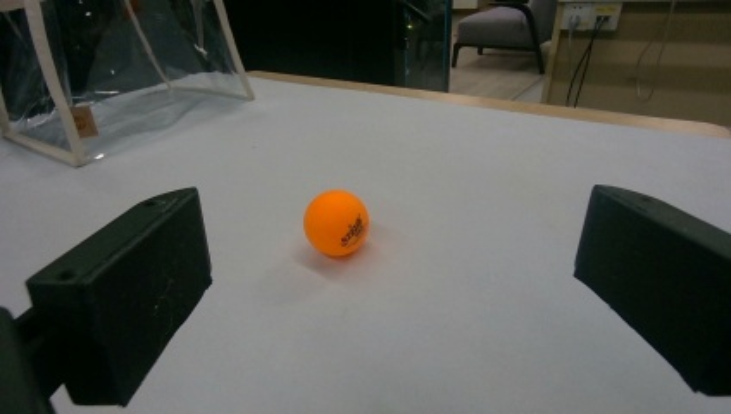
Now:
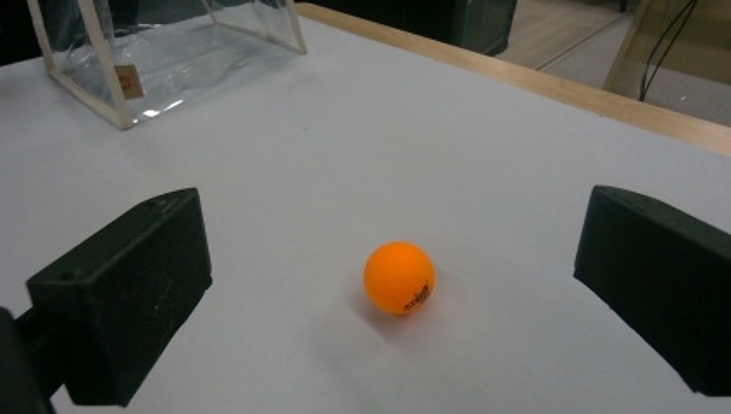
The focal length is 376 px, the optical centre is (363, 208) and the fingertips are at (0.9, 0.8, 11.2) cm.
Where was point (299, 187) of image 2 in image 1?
[248, 186]
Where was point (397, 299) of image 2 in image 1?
[333, 233]
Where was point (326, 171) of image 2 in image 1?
[274, 173]
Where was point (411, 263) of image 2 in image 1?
[343, 201]
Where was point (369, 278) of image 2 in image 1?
[308, 224]
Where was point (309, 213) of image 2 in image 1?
[257, 202]
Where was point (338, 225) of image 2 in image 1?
[284, 207]
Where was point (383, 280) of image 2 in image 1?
[319, 219]
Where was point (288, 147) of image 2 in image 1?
[238, 161]
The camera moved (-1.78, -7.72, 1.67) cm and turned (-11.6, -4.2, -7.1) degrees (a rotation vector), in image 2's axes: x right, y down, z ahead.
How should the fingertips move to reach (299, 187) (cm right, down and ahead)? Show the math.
In image 1: (248, 186)
Lens distortion: small
Corrected for the turn = (248, 186) rotated by (11.6, 4.2, 7.1) degrees = (282, 96)
Parallax in y = 96 - 187 = -91 px
Pixels from centre = 96 - 208 = -112 px
Depth = (focal length · move down - pixels from centre · move ahead) / parallax = (376 · (-7.72) - (-112) · 1.67) / (-91) = (-2902.72 - (-187.04)) / (-91) = -2715.68 / (-91) = 29.8 cm
Right of the camera = (x - centre x) · depth / focal length = (299 - 363) · 29.8 / 376 = -5.1 cm
Down from the camera = (y - centre y) · depth / focal length = (187 - 208) · 29.8 / 376 = -1.7 cm
Offset = (right, down, depth) - fingertips = (-5.1, -1.7, 29.8) - (0.9, 0.8, 11.2) = (-6.0, -2.5, 18.6) cm
Is that point where the fingertips would close? no
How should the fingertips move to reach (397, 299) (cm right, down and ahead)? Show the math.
In image 1: (333, 233)
Lens distortion: small
Corrected for the turn = (333, 233) rotated by (11.6, 4.2, 7.1) degrees = (362, 155)
Parallax in y = 155 - 299 = -144 px
Pixels from centre = 155 - 208 = -53 px
Depth = (focal length · move down - pixels from centre · move ahead) / parallax = (376 · (-7.72) - (-53) · 1.67) / (-144) = (-2902.72 - (-88.51)) / (-144) = -2814.21 / (-144) = 19.5 cm
Right of the camera = (x - centre x) · depth / focal length = (397 - 363) · 19.5 / 376 = 1.8 cm
Down from the camera = (y - centre y) · depth / focal length = (299 - 208) · 19.5 / 376 = 4.7 cm
Offset = (right, down, depth) - fingertips = (1.8, 4.7, 19.5) - (0.9, 0.8, 11.2) = (0.9, 3.9, 8.3) cm
Is that point where the fingertips would close? no
